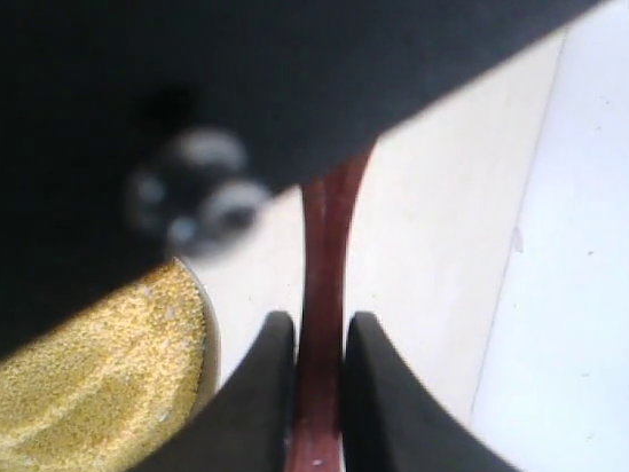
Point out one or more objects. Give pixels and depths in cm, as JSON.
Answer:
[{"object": "tray", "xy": [87, 395], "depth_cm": 22.4}, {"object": "wooden spoon", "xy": [325, 218], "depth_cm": 10.1}]

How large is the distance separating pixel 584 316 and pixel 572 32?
0.227 metres

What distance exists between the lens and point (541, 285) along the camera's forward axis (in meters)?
0.485

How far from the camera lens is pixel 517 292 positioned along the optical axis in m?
0.504

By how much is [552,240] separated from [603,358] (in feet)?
0.324

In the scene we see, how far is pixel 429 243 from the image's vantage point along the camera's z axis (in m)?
0.427

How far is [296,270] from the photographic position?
1.147ft

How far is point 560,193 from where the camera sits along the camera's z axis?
1.515 feet

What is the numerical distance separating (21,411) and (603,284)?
40.4cm

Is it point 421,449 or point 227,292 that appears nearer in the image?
point 421,449

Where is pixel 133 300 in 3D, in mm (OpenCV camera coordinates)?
(-66, 24, 211)

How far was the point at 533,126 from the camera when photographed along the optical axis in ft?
1.523

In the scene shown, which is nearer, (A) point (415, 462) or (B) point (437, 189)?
(A) point (415, 462)

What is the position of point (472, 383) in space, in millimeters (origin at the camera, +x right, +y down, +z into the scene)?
(148, 137, 536)

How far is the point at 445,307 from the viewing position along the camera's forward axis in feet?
1.534

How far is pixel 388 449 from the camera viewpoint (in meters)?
0.073

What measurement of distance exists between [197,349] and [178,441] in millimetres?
167
